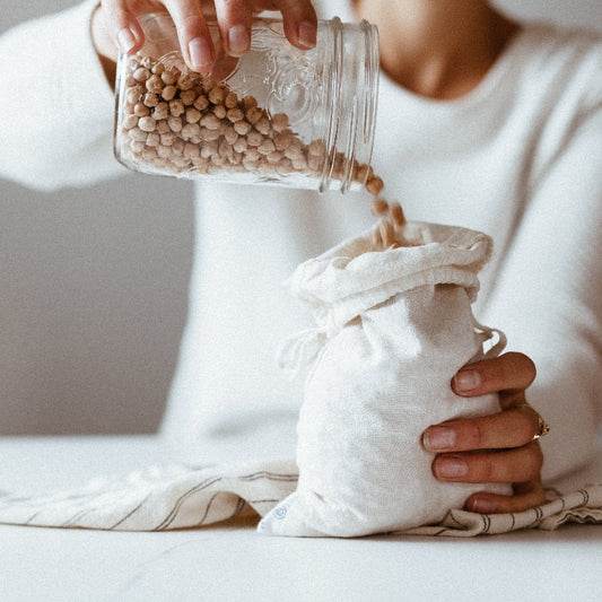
Set the gripper width for the cloth bag @ 382,381: how wide is it? Measure in cm. Number only.
11.4

Could you tell me how long the cloth bag @ 382,381 is in the real world? Measure in cm. Number only.
16.5

